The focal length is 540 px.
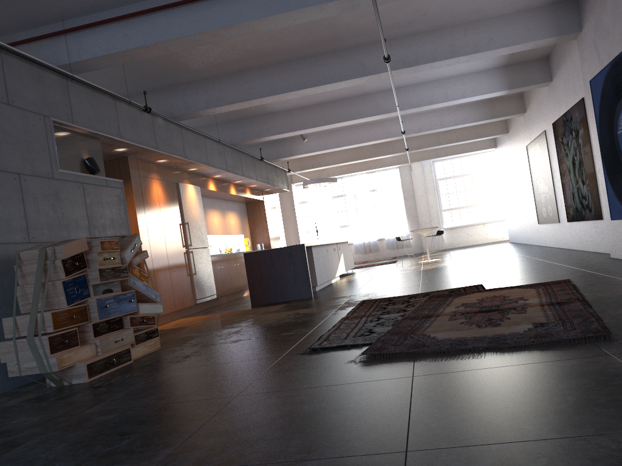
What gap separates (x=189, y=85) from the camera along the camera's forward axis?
918 cm

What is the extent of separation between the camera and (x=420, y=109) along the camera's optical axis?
11.6m

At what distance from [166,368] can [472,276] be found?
549 cm

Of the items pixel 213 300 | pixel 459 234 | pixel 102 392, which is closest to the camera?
pixel 102 392

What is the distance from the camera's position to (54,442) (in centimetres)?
297

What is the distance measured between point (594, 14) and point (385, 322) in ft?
18.1

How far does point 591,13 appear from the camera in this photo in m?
7.59

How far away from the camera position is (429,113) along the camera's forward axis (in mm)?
14206

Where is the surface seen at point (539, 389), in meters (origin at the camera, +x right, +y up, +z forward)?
(0.99, -0.70, 2.59)

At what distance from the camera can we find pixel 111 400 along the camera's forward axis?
379 cm

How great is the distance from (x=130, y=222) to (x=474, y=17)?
242 inches

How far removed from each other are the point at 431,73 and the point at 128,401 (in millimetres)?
9090

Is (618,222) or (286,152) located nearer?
(618,222)

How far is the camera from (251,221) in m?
15.4

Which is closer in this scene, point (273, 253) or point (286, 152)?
point (273, 253)

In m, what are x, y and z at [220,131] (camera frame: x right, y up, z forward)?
(-2.55, 2.56, 12.13)

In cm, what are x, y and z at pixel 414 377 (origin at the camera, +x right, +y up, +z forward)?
(47, -78, 316)

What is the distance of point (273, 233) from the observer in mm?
15670

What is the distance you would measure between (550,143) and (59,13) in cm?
977

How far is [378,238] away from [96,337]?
18561 millimetres

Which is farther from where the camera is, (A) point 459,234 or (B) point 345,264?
(A) point 459,234

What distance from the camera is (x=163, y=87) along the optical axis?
9173 mm

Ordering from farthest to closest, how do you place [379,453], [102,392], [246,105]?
[246,105] → [102,392] → [379,453]
